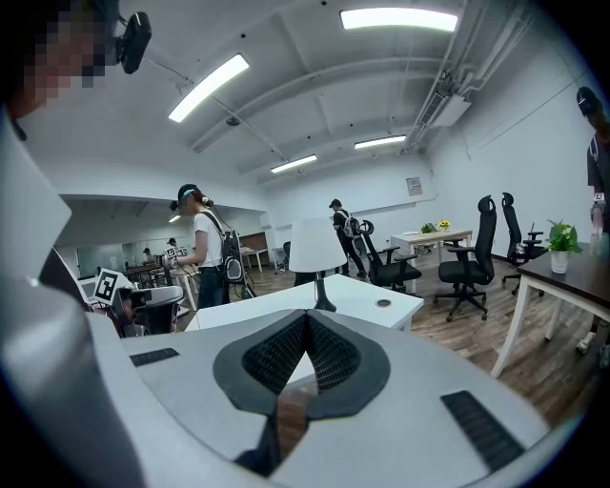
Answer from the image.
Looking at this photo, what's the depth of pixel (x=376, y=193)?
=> 4.01 metres
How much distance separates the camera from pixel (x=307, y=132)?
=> 3.03 metres
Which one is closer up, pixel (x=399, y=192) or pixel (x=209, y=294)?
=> pixel (x=209, y=294)
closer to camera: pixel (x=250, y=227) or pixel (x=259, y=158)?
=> pixel (x=259, y=158)
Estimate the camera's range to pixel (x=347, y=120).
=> 2.68 metres
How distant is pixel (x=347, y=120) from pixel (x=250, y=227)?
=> 4.84 metres
